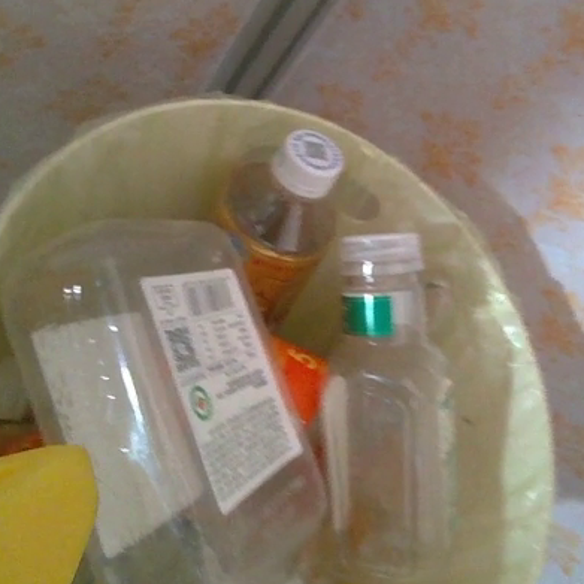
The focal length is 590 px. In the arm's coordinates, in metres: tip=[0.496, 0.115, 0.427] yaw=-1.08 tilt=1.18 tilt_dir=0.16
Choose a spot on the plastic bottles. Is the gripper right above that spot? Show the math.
Plastic bottles: pixel (378, 436)
Going straight down, the gripper lands at: (126, 548)
Offset right in the image ≈ 0.111 m
Offset up in the image ≈ 0.059 m
Image right, in the arm's axes = (cos(yaw), sin(yaw)) = (cos(-1.08), sin(-1.08)) = (0.471, -0.882)
Image up, in the arm's axes = (-sin(yaw), cos(yaw)) = (0.882, 0.471)
Move = offset right × image right + offset up × image up = 0.111 × (0.471, -0.882) + 0.059 × (0.882, 0.471) = (0.104, -0.070) m
Goal = tip + move = (0.496, 0.115) + (0.104, -0.070) = (0.600, 0.045) m
Length of the move = √(0.104² + (-0.070)²) = 0.125 m
Lined up (within 0.02 m)? 0.125 ≥ 0.02, so no
